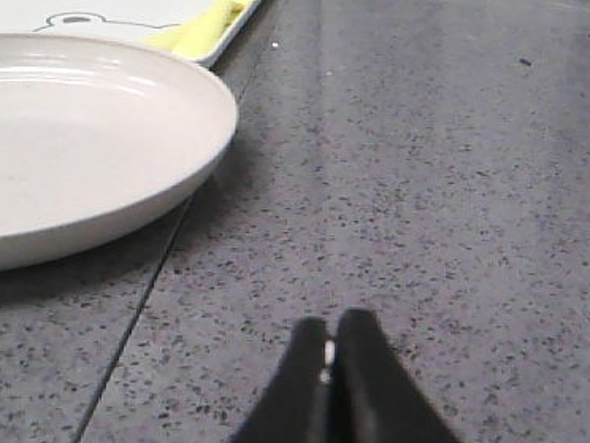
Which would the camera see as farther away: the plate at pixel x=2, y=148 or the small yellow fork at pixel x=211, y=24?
I think the small yellow fork.
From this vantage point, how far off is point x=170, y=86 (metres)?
Looks like 0.377 m.
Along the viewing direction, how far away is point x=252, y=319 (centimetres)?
Somewhere near 25.4 cm.
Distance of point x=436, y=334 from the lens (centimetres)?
Estimated at 25.2 cm.
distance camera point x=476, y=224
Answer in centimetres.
31.4 cm, roughly.
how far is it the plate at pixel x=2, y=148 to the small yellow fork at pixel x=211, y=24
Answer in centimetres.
Looks like 18.3 cm.
